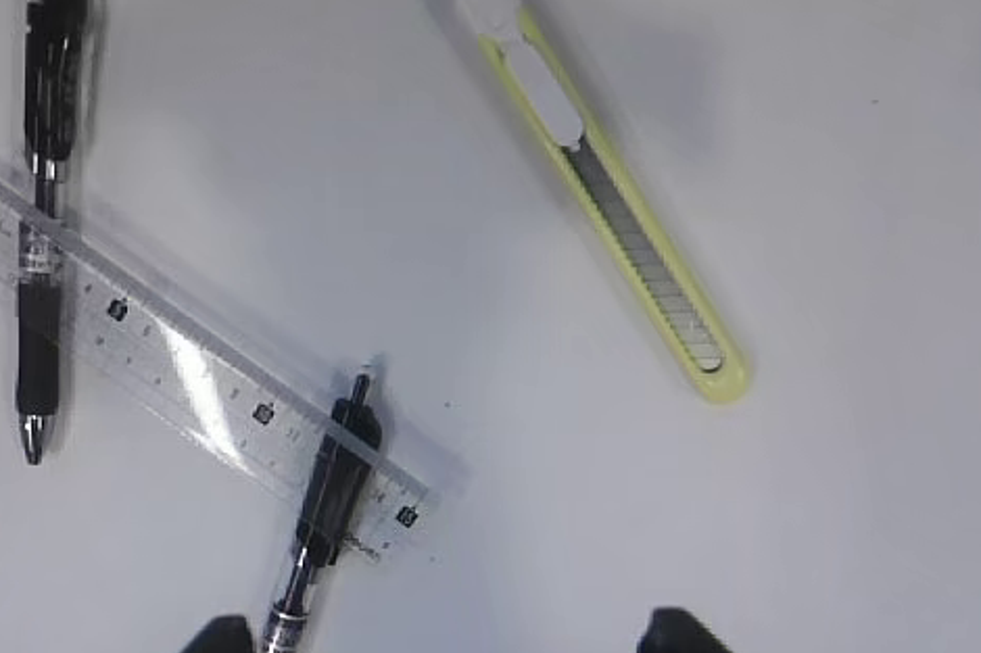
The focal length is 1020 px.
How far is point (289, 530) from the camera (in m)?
0.31
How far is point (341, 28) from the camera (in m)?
0.28
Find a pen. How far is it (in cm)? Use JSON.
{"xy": [38, 382], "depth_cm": 29.8}
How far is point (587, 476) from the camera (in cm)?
29.2
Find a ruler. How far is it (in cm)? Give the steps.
Position in the image: (190, 374)
Edge pixels: (151, 409), (210, 330)
Span in the image = √((210 - 151)² + (409 - 330)²) = 99 px
Physical span ≈ 2.9 cm
Depth = focal length · physical span / span in the image = 1020 · 2.9 / 99 = 29.9 cm
